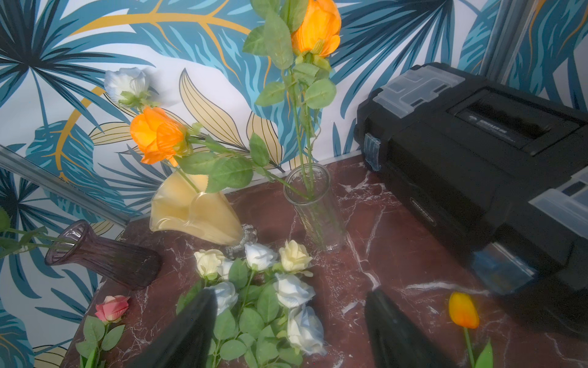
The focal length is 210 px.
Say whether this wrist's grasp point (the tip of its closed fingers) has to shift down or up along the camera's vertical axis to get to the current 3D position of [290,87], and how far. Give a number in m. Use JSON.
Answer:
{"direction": "up", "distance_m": 0.172}

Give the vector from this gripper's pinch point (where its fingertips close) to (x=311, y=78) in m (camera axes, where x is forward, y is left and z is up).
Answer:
(0.179, -0.029, 0.178)

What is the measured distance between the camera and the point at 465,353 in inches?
12.07

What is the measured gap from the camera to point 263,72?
0.46m

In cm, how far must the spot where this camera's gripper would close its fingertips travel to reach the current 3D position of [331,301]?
35.8

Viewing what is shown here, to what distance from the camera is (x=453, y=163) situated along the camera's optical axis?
11.36 inches

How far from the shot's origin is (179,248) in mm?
619

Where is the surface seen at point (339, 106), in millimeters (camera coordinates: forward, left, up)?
(522, -128, 176)

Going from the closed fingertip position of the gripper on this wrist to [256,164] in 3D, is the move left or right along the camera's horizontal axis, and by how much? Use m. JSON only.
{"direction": "left", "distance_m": 0.050}

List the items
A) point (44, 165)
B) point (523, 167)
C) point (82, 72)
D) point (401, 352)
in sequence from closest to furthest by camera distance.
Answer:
1. point (401, 352)
2. point (523, 167)
3. point (82, 72)
4. point (44, 165)

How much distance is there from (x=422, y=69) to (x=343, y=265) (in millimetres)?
402

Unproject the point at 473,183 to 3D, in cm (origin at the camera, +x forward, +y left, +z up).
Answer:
(26.7, -23.9, -0.3)

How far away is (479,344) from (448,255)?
0.12 metres

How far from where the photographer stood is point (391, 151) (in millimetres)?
381

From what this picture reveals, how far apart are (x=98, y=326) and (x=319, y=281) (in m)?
0.56

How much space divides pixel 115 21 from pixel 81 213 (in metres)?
0.64

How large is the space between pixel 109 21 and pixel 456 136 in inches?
24.47

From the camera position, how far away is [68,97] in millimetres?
474

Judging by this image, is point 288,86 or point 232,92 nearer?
point 288,86

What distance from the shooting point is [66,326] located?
61.0cm

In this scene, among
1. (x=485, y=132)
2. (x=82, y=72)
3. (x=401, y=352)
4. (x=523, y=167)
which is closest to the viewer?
(x=401, y=352)

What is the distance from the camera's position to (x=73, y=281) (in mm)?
650

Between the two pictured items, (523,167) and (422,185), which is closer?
(523,167)

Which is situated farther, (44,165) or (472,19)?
(44,165)

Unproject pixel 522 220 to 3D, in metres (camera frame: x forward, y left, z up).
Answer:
(0.227, -0.258, -0.041)

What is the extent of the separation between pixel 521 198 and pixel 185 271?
670 millimetres

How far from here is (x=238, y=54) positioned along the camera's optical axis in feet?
1.41
